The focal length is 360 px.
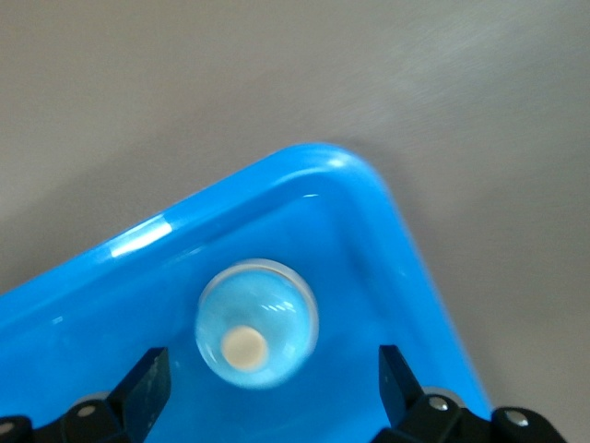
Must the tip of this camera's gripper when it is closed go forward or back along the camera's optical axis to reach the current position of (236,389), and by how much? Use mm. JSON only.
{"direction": "forward", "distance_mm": 46}

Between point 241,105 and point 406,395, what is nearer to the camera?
point 406,395

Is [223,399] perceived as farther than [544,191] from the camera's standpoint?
Yes

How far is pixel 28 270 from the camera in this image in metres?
0.213

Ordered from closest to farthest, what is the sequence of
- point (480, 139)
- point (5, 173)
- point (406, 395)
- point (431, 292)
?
point (406, 395), point (431, 292), point (480, 139), point (5, 173)

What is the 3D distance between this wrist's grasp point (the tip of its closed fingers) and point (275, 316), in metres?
0.016

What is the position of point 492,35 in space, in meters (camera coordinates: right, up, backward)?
(0.101, 0.096, -0.182)

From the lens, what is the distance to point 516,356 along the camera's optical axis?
19.8 cm

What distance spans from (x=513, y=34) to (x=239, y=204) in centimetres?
16.4

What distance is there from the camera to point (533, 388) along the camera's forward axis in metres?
0.199

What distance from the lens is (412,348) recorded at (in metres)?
0.184

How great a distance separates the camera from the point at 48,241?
0.210 meters

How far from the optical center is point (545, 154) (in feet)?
0.610

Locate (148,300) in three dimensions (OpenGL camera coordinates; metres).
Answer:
(-0.087, -0.045, -0.207)

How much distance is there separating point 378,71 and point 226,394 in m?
0.202

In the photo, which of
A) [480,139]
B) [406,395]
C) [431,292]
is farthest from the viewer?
[480,139]

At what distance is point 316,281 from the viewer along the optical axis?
0.653ft

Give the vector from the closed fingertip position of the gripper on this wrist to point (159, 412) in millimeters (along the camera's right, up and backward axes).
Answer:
(-43, -14, 26)

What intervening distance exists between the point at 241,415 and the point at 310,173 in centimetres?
15.2

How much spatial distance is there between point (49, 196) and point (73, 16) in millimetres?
102

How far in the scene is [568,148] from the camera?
0.606 feet

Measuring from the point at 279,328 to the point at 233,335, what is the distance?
2.2 cm

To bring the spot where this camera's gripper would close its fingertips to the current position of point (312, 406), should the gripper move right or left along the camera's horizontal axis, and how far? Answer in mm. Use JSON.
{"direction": "right", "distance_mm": 20}

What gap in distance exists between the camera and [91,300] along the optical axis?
0.205 meters

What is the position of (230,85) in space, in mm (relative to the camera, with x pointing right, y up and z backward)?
(-37, 75, -194)

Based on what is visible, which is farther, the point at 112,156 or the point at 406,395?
the point at 112,156

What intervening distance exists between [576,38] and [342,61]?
118 mm
